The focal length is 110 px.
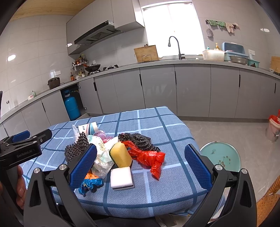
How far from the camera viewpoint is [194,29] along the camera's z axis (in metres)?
1.15

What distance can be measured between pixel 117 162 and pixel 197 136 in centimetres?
104.2

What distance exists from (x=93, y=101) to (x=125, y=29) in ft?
4.61

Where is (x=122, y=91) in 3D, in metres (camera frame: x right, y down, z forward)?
(-0.257, -0.331, 1.503)

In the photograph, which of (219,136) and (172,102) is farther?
(172,102)

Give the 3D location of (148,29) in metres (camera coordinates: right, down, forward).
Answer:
(0.134, -1.481, 1.422)

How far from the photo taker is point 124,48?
1.73 m

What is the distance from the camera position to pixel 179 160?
0.28m

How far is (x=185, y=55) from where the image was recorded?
55.46 inches

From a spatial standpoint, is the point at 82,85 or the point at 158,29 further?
the point at 82,85

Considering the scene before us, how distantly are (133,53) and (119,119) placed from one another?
1.62 m

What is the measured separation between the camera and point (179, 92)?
3.970 ft

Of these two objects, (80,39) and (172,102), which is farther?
(80,39)

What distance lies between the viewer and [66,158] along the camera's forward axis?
247 mm

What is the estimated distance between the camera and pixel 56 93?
135.2cm

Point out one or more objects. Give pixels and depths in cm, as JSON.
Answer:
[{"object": "pale green stool", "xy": [221, 157], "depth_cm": 40.6}, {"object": "white sponge", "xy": [122, 177], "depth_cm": 22.9}, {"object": "yellow sponge", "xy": [122, 154], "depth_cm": 26.6}]

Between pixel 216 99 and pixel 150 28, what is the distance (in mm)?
1538

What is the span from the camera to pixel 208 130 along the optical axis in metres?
1.07
